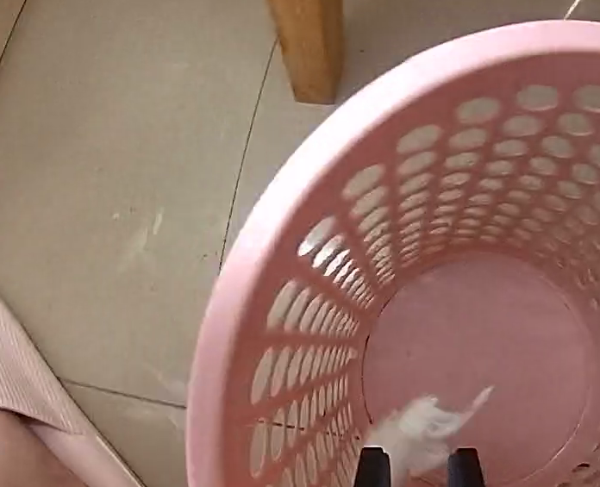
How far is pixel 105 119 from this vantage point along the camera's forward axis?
0.387 metres

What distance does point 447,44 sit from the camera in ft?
0.433

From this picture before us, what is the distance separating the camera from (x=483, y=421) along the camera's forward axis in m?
0.318

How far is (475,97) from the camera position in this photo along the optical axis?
0.147 m

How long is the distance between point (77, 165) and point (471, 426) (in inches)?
13.58

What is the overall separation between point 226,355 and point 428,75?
3.43 inches

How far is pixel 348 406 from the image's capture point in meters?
0.301

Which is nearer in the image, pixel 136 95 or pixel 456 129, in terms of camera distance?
pixel 456 129

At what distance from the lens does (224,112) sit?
1.235 ft

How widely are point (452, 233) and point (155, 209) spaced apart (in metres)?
0.207

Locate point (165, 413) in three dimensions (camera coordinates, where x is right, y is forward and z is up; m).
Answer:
(-0.098, 0.352, -0.114)

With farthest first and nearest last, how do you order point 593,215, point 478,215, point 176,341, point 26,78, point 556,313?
1. point 26,78
2. point 176,341
3. point 556,313
4. point 478,215
5. point 593,215

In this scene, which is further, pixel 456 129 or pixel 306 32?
pixel 306 32

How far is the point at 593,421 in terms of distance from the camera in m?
0.301

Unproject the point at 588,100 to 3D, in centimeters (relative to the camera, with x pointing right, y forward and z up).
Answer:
(9.5, 15.8, 5.3)

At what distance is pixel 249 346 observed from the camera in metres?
0.137

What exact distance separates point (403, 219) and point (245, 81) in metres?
0.206

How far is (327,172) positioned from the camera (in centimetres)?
13.3

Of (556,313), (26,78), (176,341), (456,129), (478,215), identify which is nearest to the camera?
(456,129)

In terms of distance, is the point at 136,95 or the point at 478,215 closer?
the point at 478,215

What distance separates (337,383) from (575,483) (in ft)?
0.554

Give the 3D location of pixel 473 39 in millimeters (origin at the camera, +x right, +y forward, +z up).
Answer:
(44, 131, 57)

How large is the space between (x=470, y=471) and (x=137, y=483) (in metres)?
0.305
